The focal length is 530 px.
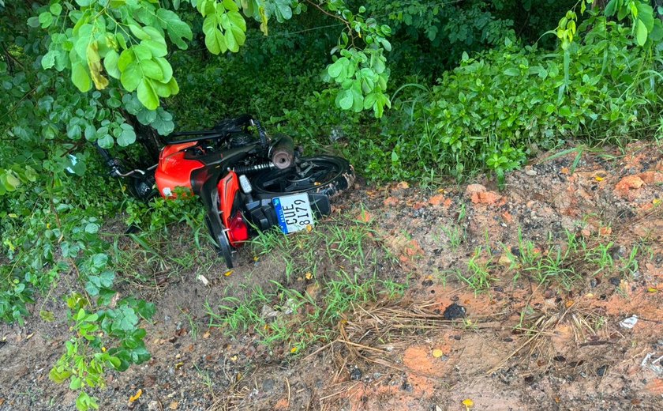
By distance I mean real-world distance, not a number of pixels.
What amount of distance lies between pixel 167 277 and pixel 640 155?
9.24ft

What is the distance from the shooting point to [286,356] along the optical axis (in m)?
2.56

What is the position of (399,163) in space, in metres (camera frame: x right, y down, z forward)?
(0.43, -0.26, 3.32)

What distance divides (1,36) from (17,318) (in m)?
1.53

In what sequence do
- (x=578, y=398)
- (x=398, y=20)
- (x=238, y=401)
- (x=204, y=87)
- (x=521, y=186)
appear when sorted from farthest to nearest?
(x=204, y=87), (x=398, y=20), (x=521, y=186), (x=238, y=401), (x=578, y=398)

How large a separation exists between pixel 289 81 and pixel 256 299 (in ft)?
8.41

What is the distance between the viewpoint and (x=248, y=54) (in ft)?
15.7

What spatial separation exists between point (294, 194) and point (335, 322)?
812mm

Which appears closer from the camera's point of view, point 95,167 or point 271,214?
point 271,214

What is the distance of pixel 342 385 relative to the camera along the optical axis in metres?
2.32

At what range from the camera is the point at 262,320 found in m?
2.78

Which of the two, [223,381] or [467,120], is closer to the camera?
[223,381]

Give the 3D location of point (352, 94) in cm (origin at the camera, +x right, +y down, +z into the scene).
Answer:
(9, -46, 221)

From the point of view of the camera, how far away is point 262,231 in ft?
10.4

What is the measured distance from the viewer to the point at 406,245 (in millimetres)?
2895

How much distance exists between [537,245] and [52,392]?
8.66ft

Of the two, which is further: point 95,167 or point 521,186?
point 95,167

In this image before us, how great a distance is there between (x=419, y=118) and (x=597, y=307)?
162cm

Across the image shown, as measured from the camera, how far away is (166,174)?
3365mm

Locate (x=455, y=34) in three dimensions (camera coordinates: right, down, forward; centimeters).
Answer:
(90, -124, 384)

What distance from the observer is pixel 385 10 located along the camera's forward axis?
388 centimetres

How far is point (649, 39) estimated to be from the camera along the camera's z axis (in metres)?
2.96

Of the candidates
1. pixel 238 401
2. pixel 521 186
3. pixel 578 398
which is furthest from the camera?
pixel 521 186
